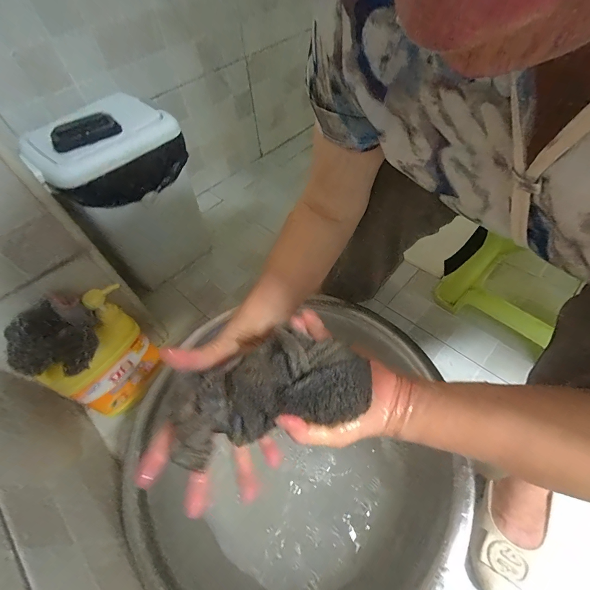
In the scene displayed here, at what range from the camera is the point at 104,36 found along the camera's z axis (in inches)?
23.08

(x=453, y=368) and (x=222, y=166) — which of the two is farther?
(x=222, y=166)

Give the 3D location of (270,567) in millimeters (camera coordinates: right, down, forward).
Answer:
(-33, 369, 419)

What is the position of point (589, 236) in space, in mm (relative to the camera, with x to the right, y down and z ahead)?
(173, -34, 181)

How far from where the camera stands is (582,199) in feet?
0.586

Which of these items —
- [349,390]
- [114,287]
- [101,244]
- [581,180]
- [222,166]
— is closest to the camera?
[581,180]

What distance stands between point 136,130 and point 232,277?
49.0cm

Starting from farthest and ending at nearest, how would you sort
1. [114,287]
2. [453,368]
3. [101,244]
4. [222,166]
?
1. [222,166]
2. [453,368]
3. [101,244]
4. [114,287]

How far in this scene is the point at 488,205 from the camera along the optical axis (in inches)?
10.23

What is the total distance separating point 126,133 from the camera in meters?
0.555

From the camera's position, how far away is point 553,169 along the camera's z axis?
18.6 centimetres

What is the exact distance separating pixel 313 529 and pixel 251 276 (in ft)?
2.396

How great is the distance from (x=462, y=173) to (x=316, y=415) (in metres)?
0.228

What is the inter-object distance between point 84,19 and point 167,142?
243 millimetres

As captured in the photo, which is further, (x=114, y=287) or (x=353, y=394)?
(x=114, y=287)

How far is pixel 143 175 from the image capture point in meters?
0.582

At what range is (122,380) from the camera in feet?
1.772

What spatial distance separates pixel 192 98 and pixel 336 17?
781mm

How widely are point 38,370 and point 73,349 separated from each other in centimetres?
4.5

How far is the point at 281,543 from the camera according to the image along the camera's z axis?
43.4 cm

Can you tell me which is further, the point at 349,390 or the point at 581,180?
the point at 349,390

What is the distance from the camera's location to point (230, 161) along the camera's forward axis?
102.9cm

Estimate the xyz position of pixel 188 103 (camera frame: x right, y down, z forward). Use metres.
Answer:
(-0.285, -0.512, 0.829)
